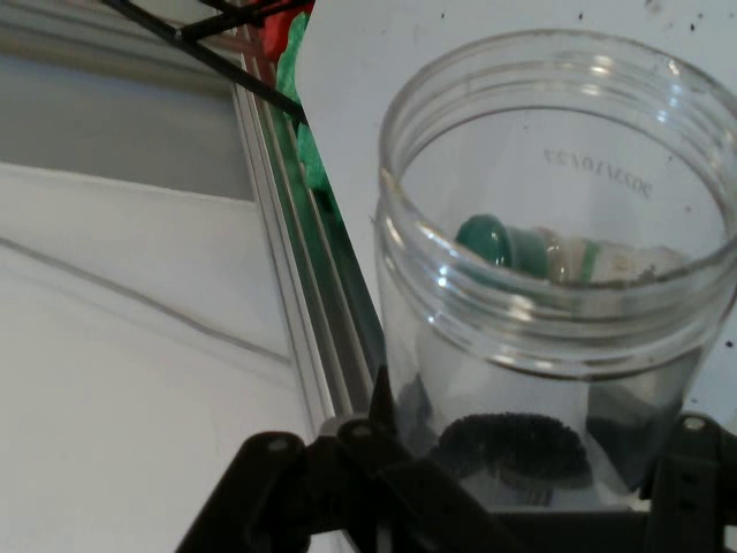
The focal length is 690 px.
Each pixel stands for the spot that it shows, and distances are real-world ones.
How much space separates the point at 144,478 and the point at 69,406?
3.82 inches

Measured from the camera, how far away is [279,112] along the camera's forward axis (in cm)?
96.6

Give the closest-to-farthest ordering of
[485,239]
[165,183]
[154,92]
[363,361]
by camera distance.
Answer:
[485,239], [363,361], [165,183], [154,92]

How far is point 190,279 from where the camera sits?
2.580ft

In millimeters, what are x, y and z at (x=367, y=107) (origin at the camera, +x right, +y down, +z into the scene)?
(0, -145, 595)

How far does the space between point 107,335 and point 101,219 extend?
0.17m

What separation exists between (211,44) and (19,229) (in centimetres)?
44.7

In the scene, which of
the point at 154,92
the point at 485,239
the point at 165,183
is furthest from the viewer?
the point at 154,92

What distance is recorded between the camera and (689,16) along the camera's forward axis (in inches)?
12.07

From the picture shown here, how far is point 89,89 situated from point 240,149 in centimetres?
21.6

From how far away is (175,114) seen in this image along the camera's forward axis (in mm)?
1002

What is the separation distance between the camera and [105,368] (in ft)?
2.19

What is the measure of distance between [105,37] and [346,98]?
53.7 cm

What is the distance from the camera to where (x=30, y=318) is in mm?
676

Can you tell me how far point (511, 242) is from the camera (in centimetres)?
24.2

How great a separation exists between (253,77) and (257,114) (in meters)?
0.18

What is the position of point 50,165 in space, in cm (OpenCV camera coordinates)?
(-37.5, -13.3, 83.0)

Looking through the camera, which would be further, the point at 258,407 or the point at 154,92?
the point at 154,92

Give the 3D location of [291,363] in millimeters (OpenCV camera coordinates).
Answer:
(-80, 90, 733)

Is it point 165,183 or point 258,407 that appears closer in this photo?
point 258,407

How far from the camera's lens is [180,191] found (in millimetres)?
886

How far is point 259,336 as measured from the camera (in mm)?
763

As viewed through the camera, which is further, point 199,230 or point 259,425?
point 199,230
